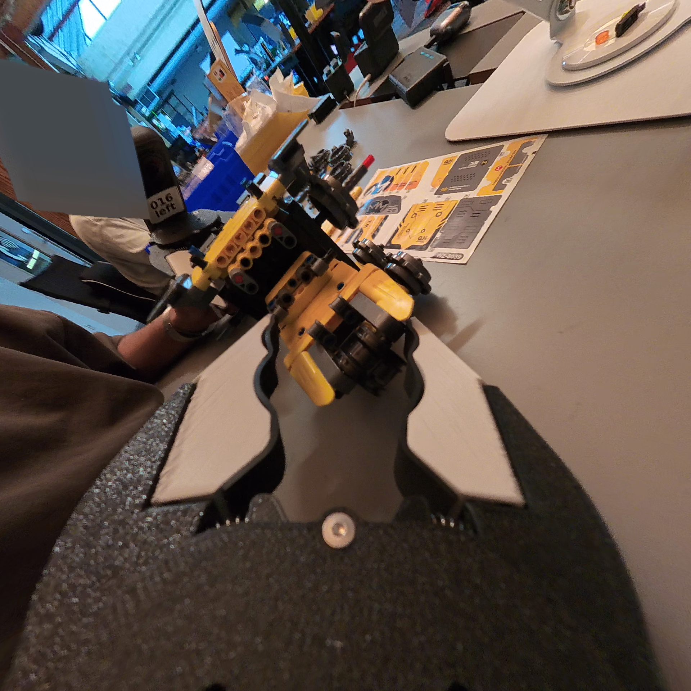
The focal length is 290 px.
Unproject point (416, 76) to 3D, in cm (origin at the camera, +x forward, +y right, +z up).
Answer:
(38.8, 9.5, 36.0)

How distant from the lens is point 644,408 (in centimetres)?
11.6

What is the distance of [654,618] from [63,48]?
783.5 cm

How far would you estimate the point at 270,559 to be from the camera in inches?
1.89

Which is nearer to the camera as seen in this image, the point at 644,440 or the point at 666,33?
the point at 644,440

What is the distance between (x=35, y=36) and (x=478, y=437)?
296.67 inches

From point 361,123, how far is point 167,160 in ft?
1.162

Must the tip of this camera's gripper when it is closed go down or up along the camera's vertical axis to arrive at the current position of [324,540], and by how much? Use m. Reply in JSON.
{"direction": "down", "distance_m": 0.049}

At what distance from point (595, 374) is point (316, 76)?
4458 millimetres

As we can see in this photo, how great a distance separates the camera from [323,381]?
133mm

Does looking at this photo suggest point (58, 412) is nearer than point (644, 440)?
No

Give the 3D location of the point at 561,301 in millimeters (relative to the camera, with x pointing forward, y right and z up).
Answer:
(156, 116, 24)

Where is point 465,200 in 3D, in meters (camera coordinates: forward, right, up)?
(0.241, 0.100, 0.121)

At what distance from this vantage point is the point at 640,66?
0.645ft

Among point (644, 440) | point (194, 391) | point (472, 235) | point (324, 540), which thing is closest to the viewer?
point (324, 540)

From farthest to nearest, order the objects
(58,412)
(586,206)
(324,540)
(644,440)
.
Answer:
(58,412) → (586,206) → (644,440) → (324,540)

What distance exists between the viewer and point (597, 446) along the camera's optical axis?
0.119m

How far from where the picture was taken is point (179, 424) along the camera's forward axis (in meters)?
0.077

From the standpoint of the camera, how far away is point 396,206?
300 mm

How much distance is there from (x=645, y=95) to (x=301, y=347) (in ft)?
0.873

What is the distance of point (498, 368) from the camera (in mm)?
159

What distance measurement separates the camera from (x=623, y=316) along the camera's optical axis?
0.136m

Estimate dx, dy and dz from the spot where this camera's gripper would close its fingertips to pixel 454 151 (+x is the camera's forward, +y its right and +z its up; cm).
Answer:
(13.5, 10.8, 17.8)

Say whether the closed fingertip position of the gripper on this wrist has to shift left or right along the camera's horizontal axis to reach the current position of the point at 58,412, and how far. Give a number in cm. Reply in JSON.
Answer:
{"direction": "left", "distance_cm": 27.6}

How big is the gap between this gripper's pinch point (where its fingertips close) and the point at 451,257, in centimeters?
11.7

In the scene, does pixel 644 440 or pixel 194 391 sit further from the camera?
pixel 644 440

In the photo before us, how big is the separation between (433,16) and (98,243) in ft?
10.898
